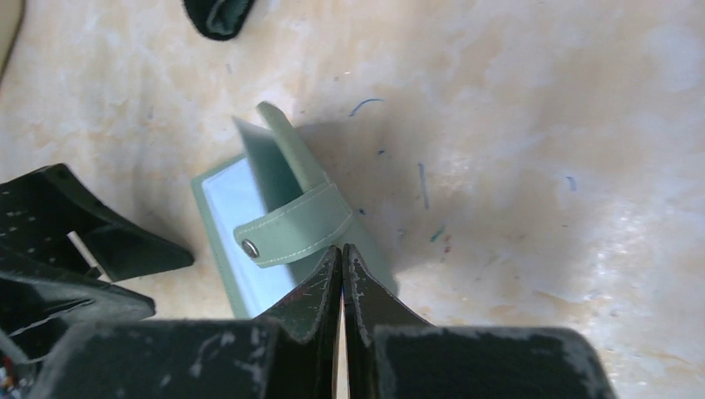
Point (612,126) lies at roughly 5.8 in from the camera.
The depth of point (461,309) is 7.3 in.
The picture puts point (634,32) at a depth of 5.5 in.
The distance from the camera to point (215,177) comes out to 8.9 in.
Comparing point (36,136) and point (471,159), the smaller distance from the camera belongs to point (471,159).
A straight line from point (215,177) to point (461,309) would be 6.5 in long.
The distance separating point (612,126) and point (232,244) is roughly 8.1 in.
